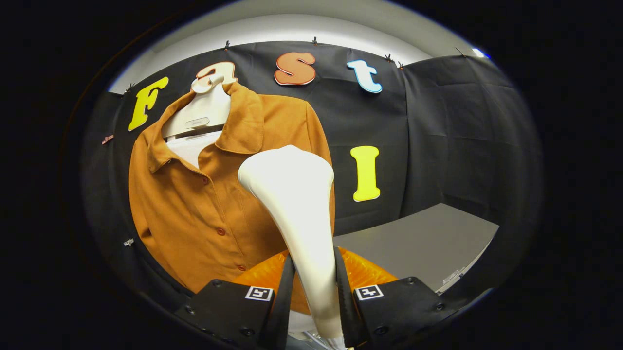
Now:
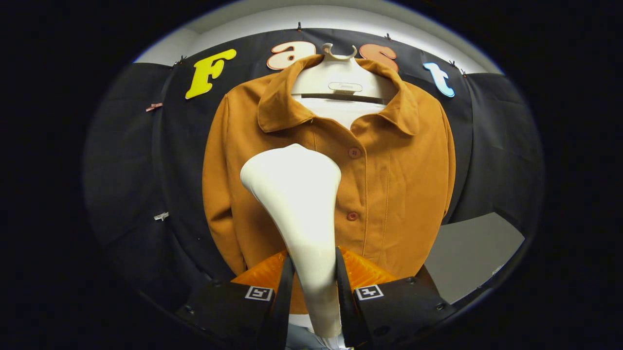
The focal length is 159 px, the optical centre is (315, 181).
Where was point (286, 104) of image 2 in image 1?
[152, 151]
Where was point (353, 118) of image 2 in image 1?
[199, 151]
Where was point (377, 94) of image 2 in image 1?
[228, 120]
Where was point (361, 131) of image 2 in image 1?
[206, 160]
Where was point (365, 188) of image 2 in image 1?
[221, 209]
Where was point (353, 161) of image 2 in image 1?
[205, 187]
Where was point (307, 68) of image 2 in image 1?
[180, 109]
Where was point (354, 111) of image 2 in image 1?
[201, 144]
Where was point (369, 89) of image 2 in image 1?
[222, 116]
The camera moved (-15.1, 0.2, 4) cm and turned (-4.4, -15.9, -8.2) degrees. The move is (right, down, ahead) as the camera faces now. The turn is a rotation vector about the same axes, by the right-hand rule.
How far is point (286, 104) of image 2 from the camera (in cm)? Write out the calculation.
Same point in image 1: (152, 151)
Lens distortion: too large to triangulate
Estimated depth ≈ 14.7 cm
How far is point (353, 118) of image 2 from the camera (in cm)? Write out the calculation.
Same point in image 1: (199, 151)
Lens distortion: too large to triangulate
Estimated depth ≈ 18.0 cm
